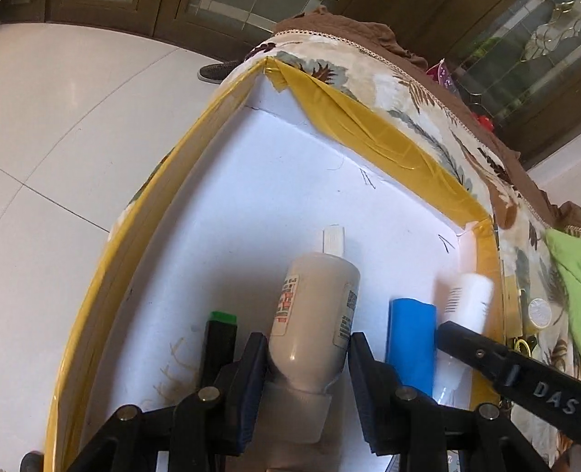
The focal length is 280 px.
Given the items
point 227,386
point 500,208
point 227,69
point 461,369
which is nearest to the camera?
point 227,386

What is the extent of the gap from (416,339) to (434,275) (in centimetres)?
6.9

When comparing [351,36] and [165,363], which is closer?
[165,363]

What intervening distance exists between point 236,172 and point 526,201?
58.5cm

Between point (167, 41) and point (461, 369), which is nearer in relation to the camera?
point (461, 369)

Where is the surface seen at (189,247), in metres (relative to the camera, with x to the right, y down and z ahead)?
(-0.049, 0.005, 0.131)

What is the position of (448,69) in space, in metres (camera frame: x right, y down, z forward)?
(0.523, -0.593, 0.734)

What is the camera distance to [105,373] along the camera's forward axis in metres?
0.090

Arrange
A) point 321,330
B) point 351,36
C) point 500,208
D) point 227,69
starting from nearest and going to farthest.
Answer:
point 321,330, point 500,208, point 351,36, point 227,69

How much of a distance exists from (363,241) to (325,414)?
11.0 cm

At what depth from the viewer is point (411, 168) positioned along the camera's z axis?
0.650ft

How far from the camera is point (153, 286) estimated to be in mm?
117

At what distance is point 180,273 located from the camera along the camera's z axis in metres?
0.125

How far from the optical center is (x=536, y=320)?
219 mm

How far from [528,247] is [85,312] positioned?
53.9 cm

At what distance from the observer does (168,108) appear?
2.344ft

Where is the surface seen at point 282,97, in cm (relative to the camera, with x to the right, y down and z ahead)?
(-0.7, -9.5, 17.7)

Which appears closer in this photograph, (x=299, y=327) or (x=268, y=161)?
(x=299, y=327)

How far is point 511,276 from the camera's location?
22.5 centimetres

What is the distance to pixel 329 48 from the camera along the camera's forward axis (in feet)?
1.082

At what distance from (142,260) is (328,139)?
149 mm

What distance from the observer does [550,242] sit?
0.381 meters

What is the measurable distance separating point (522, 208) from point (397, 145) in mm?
333
